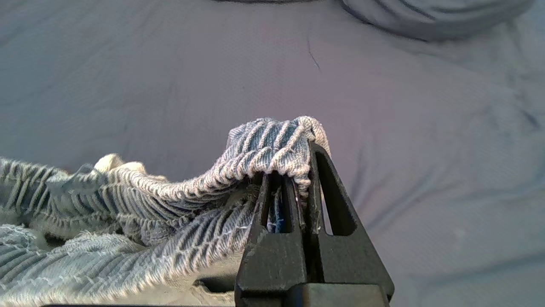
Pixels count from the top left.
Input: The point at (164, 101) from the point at (383, 36), distance, in m? Number only.
Output: 0.53
Input: the depth at the point at (383, 36), in m? Number only.
Output: 0.67
Input: Distance from the point at (435, 179) to the point at (90, 24), in m? Number only.
Output: 0.82
Input: At what distance from the camera does the point at (164, 101) appear, in m? Number only.
Output: 0.55
Input: Between the point at (532, 233) and the point at (470, 42), how far is it, in m? Number only.
Output: 0.46
Input: Tell me whether the point at (203, 118) is closer to the camera than the point at (470, 42). Yes or no?
Output: Yes.
Input: Quick one: depth of the point at (532, 233), in m? Number only.
Output: 0.49
